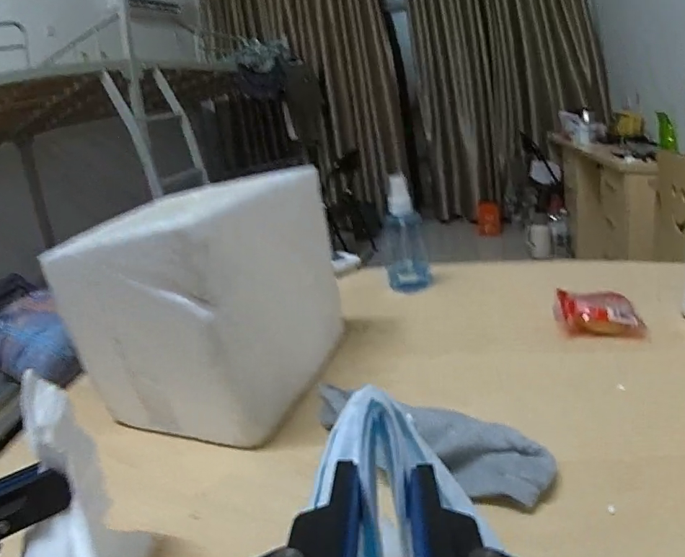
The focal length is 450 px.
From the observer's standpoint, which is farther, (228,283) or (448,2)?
(448,2)

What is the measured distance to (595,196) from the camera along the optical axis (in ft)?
7.05

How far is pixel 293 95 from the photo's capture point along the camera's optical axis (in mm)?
3280

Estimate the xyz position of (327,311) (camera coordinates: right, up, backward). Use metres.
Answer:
(-0.013, -0.028, -0.385)

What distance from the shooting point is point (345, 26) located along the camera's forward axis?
10.932ft

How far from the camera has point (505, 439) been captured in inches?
9.08

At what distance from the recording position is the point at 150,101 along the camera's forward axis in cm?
246.5

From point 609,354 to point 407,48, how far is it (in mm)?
3773

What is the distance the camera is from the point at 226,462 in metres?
0.28

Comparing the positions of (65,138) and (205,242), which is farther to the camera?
(65,138)

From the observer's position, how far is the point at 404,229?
476 millimetres

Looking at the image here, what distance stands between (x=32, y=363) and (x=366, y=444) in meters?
1.39

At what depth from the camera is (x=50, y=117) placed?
76.82 inches

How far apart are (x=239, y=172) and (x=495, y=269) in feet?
11.84

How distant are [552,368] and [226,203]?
10.22 inches

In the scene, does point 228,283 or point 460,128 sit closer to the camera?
point 228,283

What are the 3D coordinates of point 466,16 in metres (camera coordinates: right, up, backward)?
(0.908, 2.155, -3.004)

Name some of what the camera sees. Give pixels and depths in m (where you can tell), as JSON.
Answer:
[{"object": "large white foam block", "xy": [209, 304], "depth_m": 0.250}, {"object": "red snack packet", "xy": [600, 313], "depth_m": 0.329}, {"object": "clear blue spray bottle", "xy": [406, 247]}, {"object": "folded blue face mask", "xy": [376, 427], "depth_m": 0.125}, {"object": "grey sock", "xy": [475, 441], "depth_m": 0.233}]
